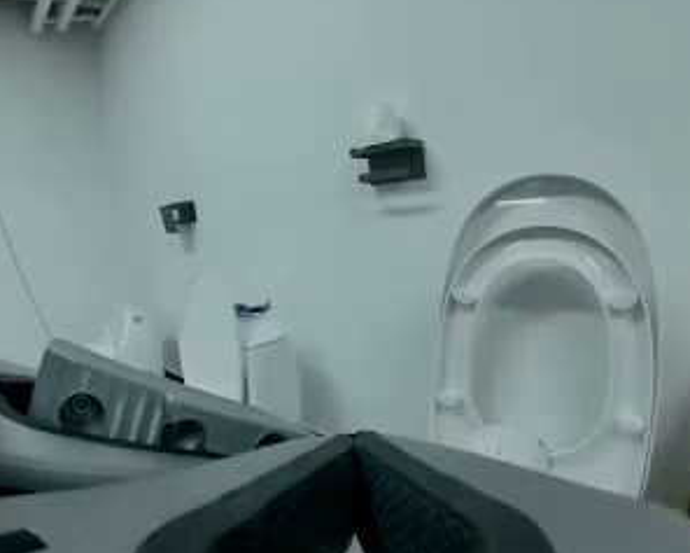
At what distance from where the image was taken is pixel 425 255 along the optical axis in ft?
3.063

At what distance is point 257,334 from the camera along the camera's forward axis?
3.472 feet

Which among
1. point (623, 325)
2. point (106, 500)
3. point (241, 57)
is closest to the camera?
point (106, 500)

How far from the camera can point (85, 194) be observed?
6.940ft

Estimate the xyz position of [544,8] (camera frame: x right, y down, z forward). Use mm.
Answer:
(439, -593, 593)

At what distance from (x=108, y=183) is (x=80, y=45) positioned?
3.572ft

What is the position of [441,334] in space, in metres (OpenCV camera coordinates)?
(0.173, 0.105, 0.613)

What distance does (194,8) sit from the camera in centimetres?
129.3

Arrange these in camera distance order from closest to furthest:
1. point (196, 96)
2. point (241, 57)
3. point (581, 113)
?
point (581, 113) → point (241, 57) → point (196, 96)

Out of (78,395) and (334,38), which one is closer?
(78,395)

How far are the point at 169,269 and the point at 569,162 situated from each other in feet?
6.233

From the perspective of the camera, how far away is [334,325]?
3.919 ft

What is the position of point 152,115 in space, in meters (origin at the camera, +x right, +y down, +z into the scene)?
(-1.042, -0.857, 1.663)

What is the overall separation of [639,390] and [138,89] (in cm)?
243.1

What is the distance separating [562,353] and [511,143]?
479 mm

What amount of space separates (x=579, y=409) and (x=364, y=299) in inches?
27.12

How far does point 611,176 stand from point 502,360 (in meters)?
0.455

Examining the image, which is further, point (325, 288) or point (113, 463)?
point (325, 288)

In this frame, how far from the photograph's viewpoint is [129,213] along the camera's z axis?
2.059m

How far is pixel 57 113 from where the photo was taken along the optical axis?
1920mm

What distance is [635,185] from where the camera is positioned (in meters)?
0.586

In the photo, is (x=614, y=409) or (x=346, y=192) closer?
(x=614, y=409)

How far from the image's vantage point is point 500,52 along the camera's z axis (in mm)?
684
